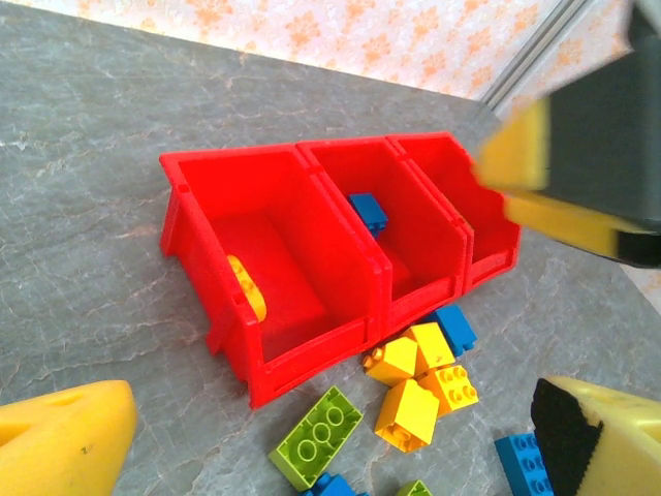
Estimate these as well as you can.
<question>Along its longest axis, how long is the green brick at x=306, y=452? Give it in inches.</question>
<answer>around 2.6 inches</answer>
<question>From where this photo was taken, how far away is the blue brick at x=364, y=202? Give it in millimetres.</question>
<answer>The camera is 422 millimetres from the blue brick at x=364, y=202.</answer>
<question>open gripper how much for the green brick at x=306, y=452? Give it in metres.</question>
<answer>I'd estimate 0.032 metres.</answer>
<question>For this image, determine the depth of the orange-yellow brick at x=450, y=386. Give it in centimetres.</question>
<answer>About 32.3 centimetres.</answer>
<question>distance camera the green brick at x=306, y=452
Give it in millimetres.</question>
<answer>Close to 271 millimetres.</answer>
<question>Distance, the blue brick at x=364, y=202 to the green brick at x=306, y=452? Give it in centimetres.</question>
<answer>~24.5 centimetres</answer>
